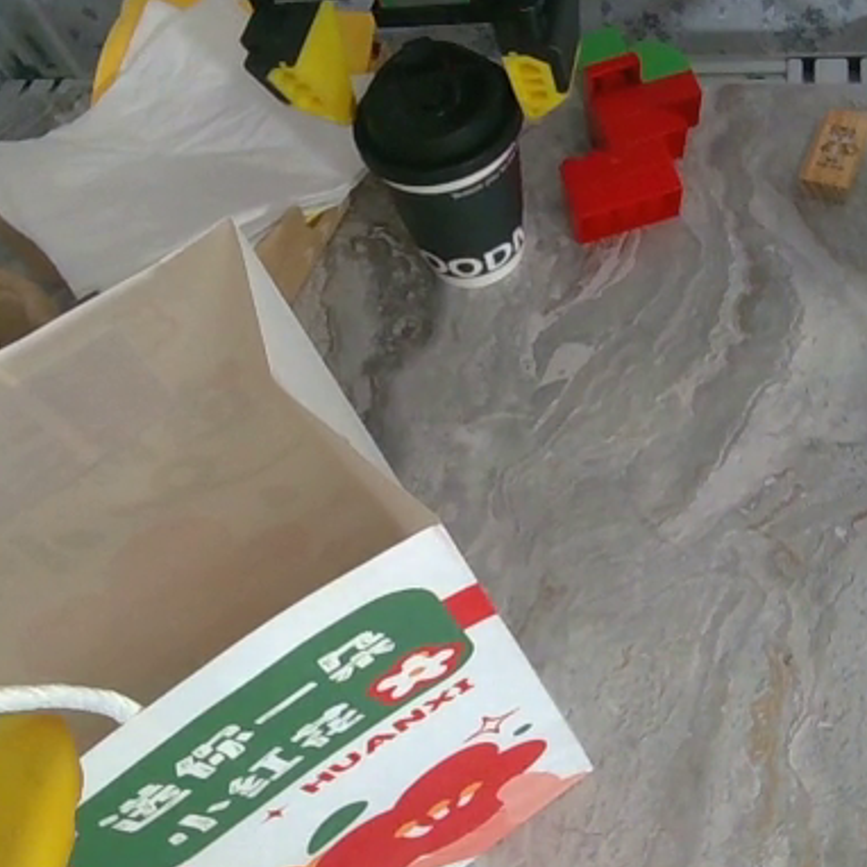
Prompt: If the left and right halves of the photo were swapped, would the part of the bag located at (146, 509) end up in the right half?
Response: yes

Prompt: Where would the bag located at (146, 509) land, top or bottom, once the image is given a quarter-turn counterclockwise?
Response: bottom

